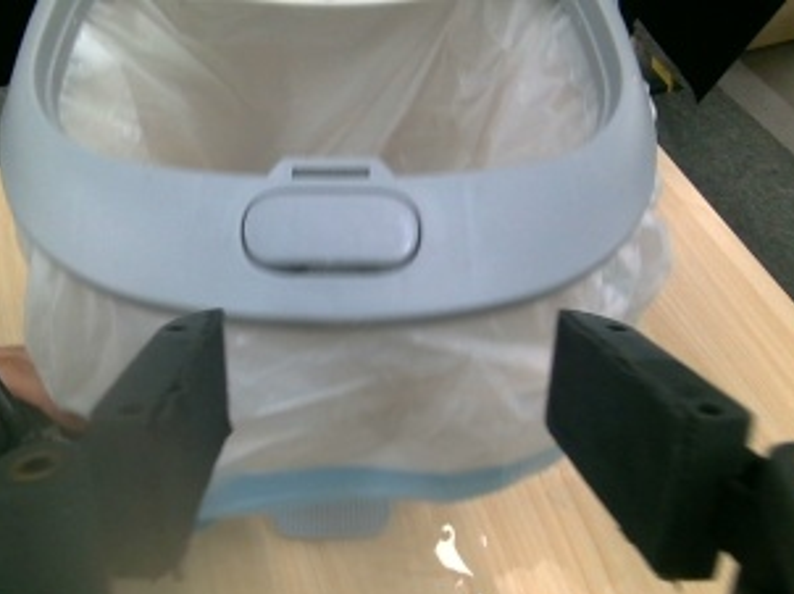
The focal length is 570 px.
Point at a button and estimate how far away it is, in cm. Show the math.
Location: (329, 229)
Opposite edges: (243, 228), (416, 228)
Size in pixels = 416 - 243 = 173 px
True size ≈ 4.0 cm
Distance = focal length * true size / size in pixels = 570 * 4.0 / 173 = 13.2 cm
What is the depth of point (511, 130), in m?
0.234
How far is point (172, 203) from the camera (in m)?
0.135
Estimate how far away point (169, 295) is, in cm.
12.9
